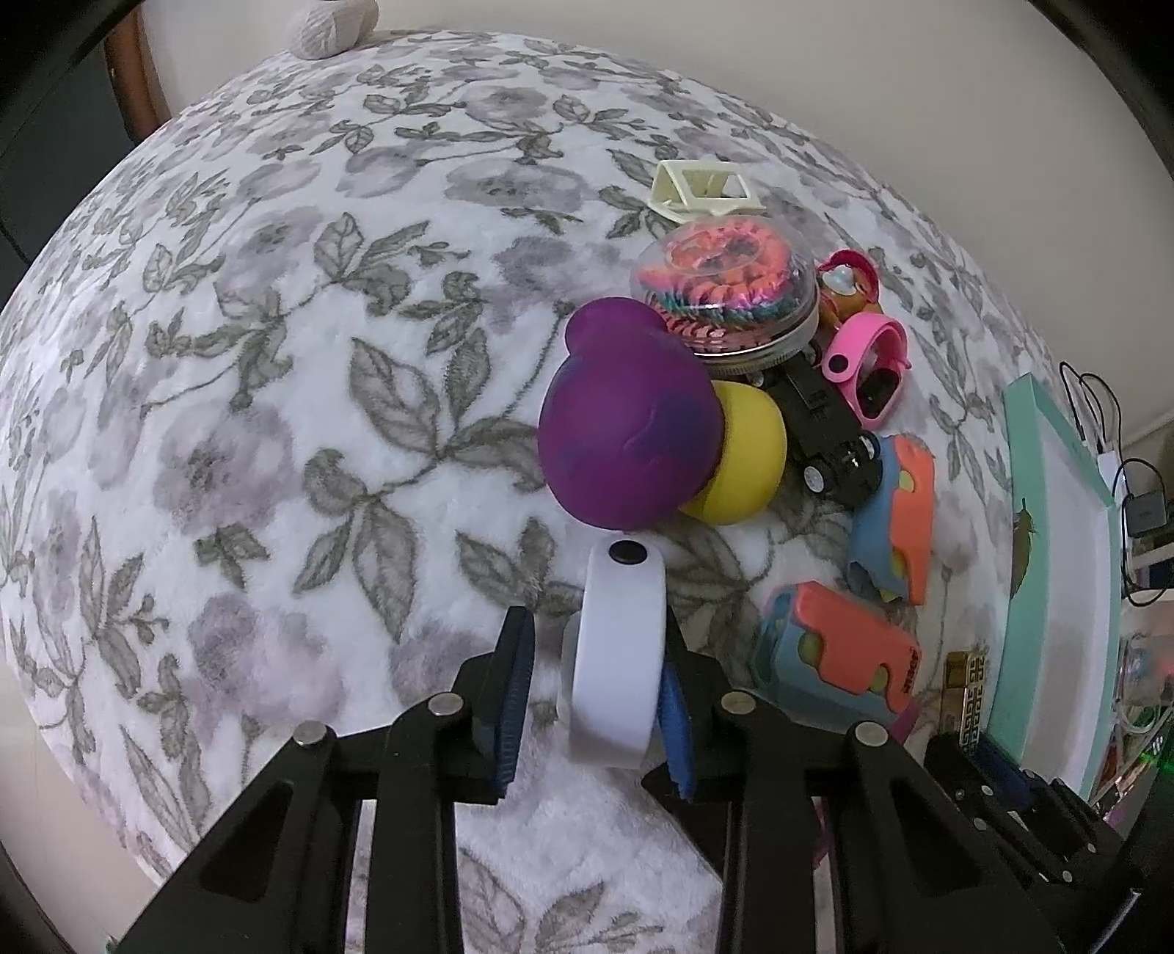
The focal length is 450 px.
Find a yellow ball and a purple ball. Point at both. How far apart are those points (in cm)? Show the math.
Yellow ball: at (748, 475), depth ≈ 11.6 cm
Purple ball: at (629, 422), depth ≈ 10.0 cm
Difference across the image ≈ 3.5 cm
Depth difference = 11.6 − 10.0 = 1.6 cm
Total distance = √(difference across the image² + depth difference²) = √(3.5² + 1.6²) = 3.8 cm
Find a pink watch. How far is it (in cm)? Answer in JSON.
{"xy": [870, 339], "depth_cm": 14.4}
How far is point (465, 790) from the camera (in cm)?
6.1
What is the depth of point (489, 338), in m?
0.161
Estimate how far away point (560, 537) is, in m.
0.145
